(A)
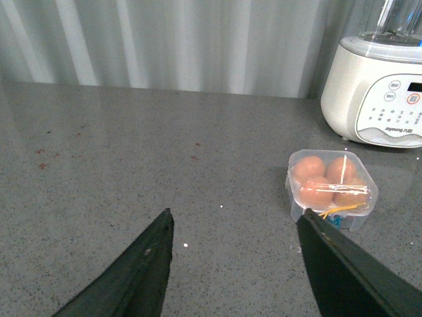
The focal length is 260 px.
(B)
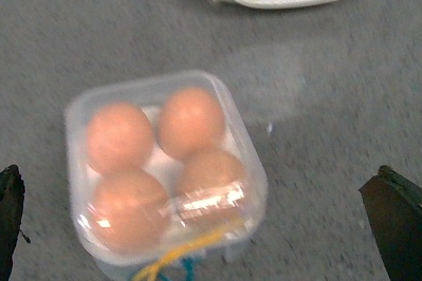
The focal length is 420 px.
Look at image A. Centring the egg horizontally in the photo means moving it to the left.
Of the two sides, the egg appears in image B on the left.
